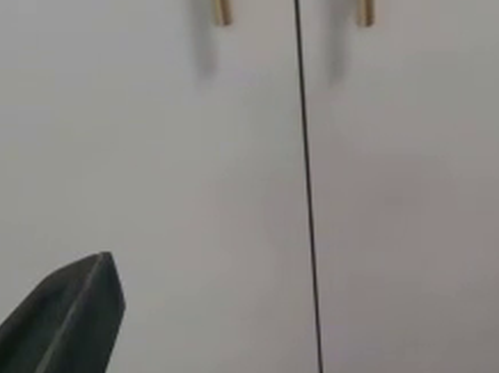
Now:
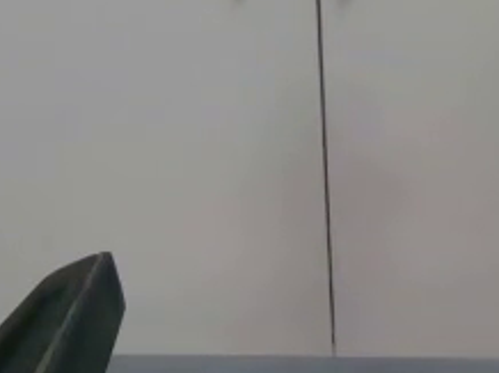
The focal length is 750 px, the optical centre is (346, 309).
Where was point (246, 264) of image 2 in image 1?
[223, 362]
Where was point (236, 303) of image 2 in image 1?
out of view
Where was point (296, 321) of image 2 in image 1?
out of view
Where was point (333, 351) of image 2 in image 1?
out of view
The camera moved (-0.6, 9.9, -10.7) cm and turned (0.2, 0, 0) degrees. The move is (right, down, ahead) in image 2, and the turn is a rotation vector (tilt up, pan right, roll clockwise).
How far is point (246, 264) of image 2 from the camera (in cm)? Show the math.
Match in image 1: (223, 362)
Lens distortion: small
Without the rotation = (223, 362) rotated by (-0.2, 0, 0) degrees = (223, 365)
Parallax in y = 365 − 264 = 101 px
Pixels from centre = 365 − 309 = 56 px
Depth = (focal length × move down − pixels from centre × move ahead) ÷ parallax = (750 × 9.9 − 56 × (-10.7)) ÷ 101 = (7425 − (-599.2)) ÷ 101 = 8024.2 ÷ 101 = 79.4 cm
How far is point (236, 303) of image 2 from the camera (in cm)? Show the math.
Match in image 1: out of view, so can't triangulate
Depth ≈ 83.3 cm
